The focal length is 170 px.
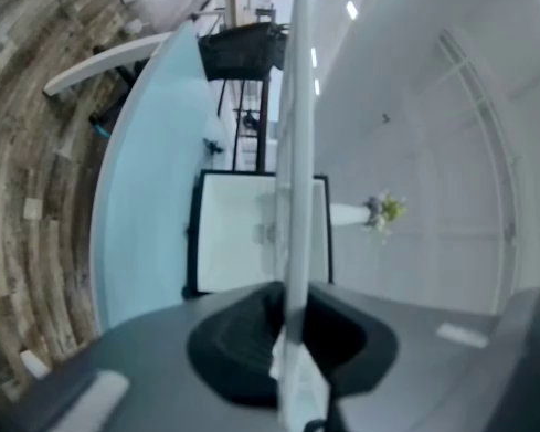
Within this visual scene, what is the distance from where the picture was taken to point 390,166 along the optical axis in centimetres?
258.2

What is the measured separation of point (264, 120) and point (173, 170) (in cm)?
100.8

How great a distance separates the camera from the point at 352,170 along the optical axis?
11.161 feet

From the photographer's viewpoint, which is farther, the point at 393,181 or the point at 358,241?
the point at 358,241

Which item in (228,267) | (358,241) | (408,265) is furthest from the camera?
(358,241)

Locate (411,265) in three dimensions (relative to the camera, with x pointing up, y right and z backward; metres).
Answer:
(-0.899, 2.336, -2.206)

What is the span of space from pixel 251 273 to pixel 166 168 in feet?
1.647

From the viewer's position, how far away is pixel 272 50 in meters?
0.485

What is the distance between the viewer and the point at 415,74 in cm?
148.9

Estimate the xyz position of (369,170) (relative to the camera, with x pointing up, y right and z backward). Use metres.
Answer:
(0.922, 2.062, -3.016)

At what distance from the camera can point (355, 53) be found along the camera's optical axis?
1665mm

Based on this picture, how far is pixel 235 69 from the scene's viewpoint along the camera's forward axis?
488mm

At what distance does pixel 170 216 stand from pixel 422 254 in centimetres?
315.7

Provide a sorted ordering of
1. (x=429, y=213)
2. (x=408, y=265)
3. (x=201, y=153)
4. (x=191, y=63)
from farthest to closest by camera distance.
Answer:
(x=408, y=265)
(x=429, y=213)
(x=201, y=153)
(x=191, y=63)

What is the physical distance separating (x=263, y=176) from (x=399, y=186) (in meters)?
3.063

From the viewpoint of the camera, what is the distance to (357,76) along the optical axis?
199.4 centimetres

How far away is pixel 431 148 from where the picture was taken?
67.01 inches

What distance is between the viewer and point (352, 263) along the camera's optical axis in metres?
3.701

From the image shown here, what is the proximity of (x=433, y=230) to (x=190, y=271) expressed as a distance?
2988 millimetres

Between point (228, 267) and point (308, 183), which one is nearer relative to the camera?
point (308, 183)

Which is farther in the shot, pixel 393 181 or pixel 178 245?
pixel 393 181

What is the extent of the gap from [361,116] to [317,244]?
131.07 inches

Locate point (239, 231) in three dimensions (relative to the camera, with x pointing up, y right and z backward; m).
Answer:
(-0.066, -0.130, -0.699)
